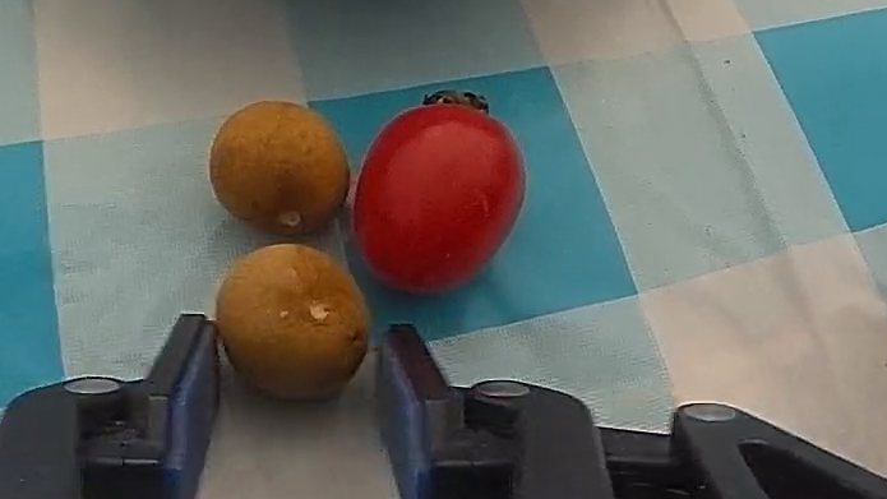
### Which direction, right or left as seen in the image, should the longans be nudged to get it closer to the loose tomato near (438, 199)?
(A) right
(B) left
A

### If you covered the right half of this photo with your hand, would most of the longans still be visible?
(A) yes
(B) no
A

